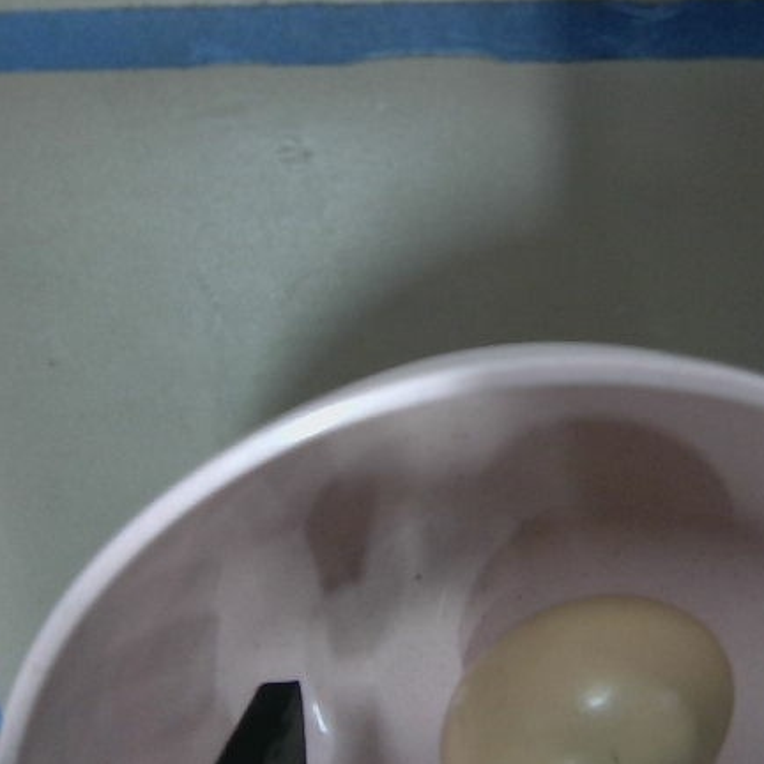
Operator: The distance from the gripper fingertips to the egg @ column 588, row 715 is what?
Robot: 0.6 inches.
